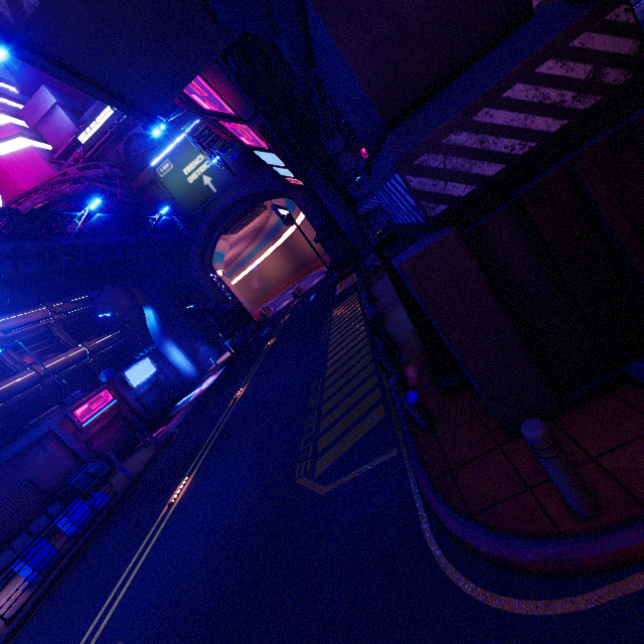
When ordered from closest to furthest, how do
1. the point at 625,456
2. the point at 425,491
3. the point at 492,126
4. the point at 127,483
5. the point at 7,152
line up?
the point at 625,456, the point at 492,126, the point at 425,491, the point at 127,483, the point at 7,152

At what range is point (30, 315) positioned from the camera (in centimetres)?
2712

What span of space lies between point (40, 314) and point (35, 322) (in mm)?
800

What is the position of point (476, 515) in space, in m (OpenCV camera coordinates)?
(1.73, 2.17, 3.61)

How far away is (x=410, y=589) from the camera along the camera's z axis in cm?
360

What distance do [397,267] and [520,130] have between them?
2.07m

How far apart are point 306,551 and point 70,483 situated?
1809 cm

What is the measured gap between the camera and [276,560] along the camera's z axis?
17.1 ft

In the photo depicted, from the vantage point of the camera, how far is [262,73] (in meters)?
15.5

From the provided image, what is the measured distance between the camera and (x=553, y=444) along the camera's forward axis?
2764 millimetres

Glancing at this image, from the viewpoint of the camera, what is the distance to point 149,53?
17.0 feet

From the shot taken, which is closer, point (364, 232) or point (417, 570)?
point (417, 570)

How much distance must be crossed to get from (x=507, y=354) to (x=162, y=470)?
1444 cm

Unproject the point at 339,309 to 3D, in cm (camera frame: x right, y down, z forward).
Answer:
(99, -71, 1806)

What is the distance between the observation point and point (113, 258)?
2258 cm

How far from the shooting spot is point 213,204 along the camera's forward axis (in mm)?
31688

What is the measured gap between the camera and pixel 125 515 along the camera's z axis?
462 inches

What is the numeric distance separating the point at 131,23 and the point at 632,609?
8.44m

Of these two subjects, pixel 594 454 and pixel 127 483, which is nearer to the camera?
pixel 594 454

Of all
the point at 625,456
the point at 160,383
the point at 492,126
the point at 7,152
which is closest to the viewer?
the point at 625,456

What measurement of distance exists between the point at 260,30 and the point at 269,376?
12.6 metres

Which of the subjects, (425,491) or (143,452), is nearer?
(425,491)

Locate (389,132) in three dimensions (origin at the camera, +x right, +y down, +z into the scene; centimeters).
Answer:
(85, -237, 402)
